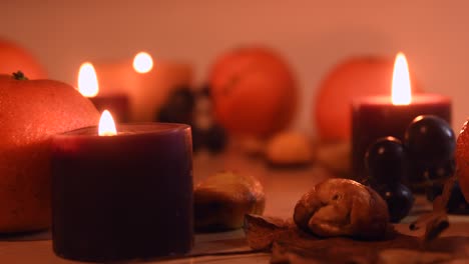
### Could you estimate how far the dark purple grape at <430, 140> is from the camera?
48.0 centimeters

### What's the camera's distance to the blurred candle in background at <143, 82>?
73.7 centimeters

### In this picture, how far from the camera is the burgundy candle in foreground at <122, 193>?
41.8 centimeters

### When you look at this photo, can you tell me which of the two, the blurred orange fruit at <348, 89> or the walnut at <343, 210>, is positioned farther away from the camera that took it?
The blurred orange fruit

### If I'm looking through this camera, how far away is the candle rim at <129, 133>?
42.8 centimeters

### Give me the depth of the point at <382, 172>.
47.7 centimeters

